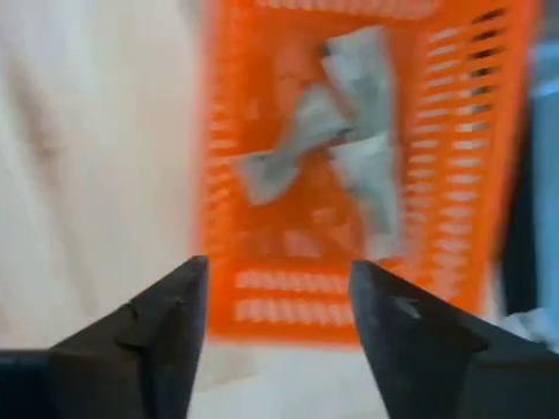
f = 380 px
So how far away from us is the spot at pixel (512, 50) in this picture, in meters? approx. 0.143 meters
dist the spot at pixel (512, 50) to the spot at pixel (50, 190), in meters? approx. 0.210 meters
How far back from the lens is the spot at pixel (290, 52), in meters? approx. 0.180 meters
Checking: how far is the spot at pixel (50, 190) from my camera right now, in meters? approx. 0.183 meters
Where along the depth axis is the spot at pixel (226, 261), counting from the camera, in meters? approx. 0.181 meters
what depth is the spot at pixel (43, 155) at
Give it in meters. approx. 0.180 meters
